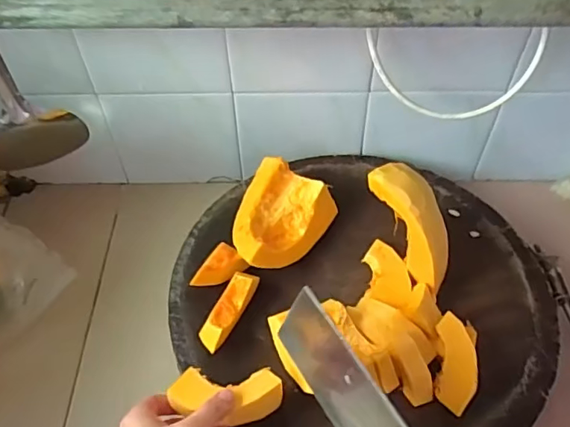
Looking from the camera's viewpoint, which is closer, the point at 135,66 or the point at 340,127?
the point at 135,66

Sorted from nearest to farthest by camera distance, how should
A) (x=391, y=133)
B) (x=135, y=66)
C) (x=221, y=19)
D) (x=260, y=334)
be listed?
(x=221, y=19) → (x=260, y=334) → (x=135, y=66) → (x=391, y=133)

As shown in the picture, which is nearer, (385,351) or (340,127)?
(385,351)

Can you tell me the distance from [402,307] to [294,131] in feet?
0.825

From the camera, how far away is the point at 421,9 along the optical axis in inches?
16.35

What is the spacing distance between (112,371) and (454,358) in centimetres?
34.5

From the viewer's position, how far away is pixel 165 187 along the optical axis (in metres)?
0.686

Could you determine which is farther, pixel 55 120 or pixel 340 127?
pixel 340 127

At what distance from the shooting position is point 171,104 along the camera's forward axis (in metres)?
0.594

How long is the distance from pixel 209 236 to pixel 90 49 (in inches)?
8.94

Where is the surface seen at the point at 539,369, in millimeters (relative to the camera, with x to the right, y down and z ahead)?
(226, 138, 464)

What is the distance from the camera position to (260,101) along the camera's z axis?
1.916ft

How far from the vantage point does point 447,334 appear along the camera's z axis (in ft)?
1.518

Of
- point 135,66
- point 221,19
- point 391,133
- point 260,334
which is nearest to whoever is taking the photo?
point 221,19

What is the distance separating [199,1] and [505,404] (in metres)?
0.423

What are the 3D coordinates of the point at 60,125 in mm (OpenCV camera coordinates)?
(-227, -89, 530)

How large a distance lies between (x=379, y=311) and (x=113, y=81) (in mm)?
369

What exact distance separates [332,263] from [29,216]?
384 mm

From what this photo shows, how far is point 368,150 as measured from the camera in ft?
2.083

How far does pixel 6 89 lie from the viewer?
469 mm

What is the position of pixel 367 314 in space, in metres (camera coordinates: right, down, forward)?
(0.077, 0.094, 0.487)

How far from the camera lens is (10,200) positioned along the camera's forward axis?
2.207ft

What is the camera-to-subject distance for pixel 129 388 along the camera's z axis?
0.553 metres
